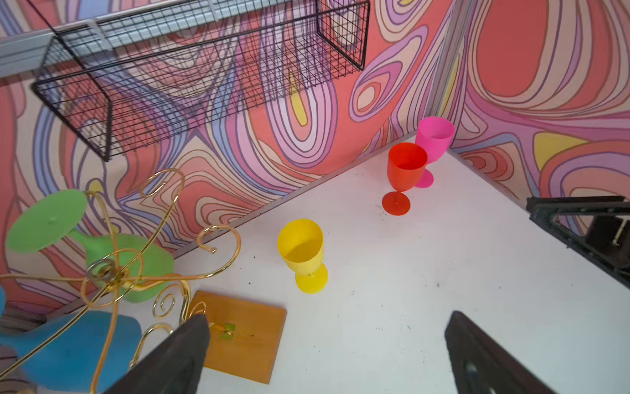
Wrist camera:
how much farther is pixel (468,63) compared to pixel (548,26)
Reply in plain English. Estimated 178 mm.
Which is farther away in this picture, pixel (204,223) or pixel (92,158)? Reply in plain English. Pixel (204,223) is deeper.
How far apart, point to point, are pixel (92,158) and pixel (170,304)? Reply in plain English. They're about 323 mm apart.
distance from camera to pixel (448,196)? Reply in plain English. Somewhere near 645 mm.
